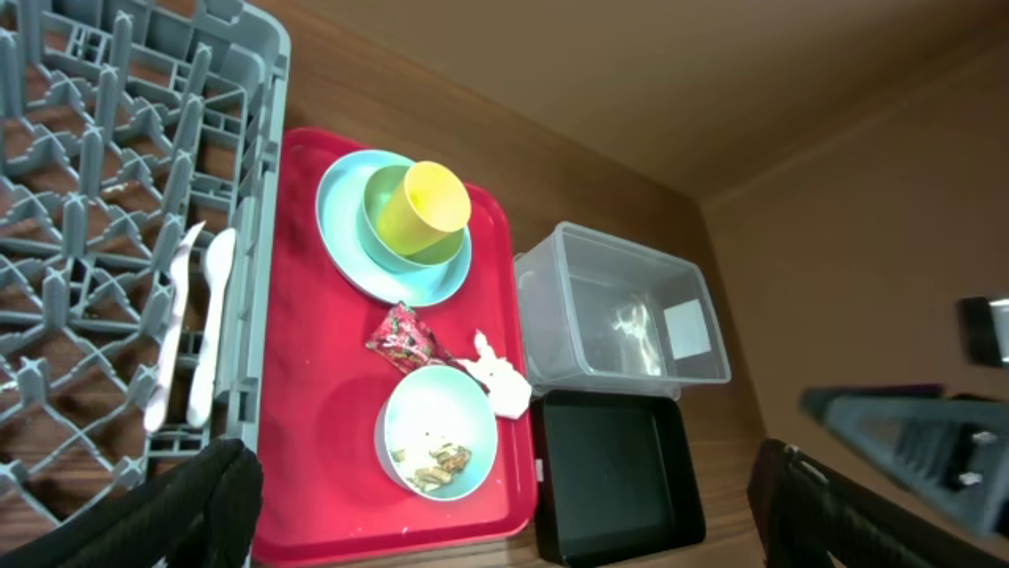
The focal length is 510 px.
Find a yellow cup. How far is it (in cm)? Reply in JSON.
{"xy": [426, 213], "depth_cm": 48.0}
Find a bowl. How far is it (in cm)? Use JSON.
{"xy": [435, 407], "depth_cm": 49.9}
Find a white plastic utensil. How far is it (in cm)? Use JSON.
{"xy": [218, 257], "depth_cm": 39.5}
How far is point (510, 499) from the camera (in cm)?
52.6
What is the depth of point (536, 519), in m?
0.534
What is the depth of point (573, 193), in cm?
81.8
